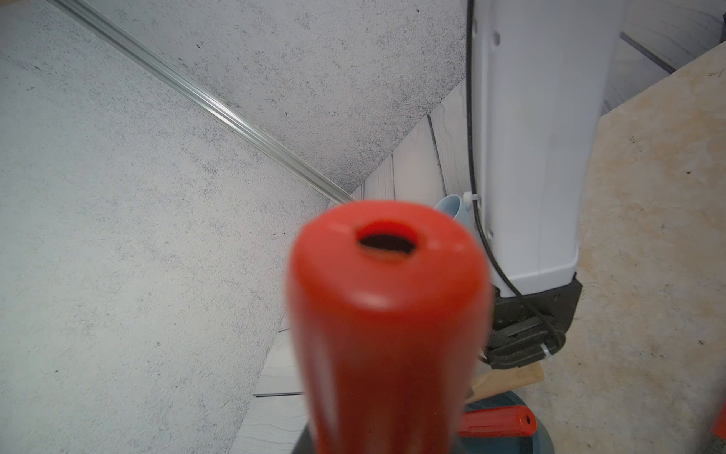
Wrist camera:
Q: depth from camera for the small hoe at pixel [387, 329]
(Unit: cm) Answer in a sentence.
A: The camera depth at the small hoe at pixel [387, 329] is 6.1 cm.
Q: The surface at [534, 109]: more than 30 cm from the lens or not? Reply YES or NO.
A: NO
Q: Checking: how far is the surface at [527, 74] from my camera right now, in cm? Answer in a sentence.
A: The surface at [527, 74] has a depth from the camera of 12.0 cm.
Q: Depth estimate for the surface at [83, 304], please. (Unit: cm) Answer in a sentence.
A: The camera depth at the surface at [83, 304] is 42.4 cm.
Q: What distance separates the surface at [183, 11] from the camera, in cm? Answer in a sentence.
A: The camera is separated from the surface at [183, 11] by 53.7 cm.
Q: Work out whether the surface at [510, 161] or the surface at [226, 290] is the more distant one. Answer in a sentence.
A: Between the surface at [510, 161] and the surface at [226, 290], the more distant from the lens is the surface at [226, 290].
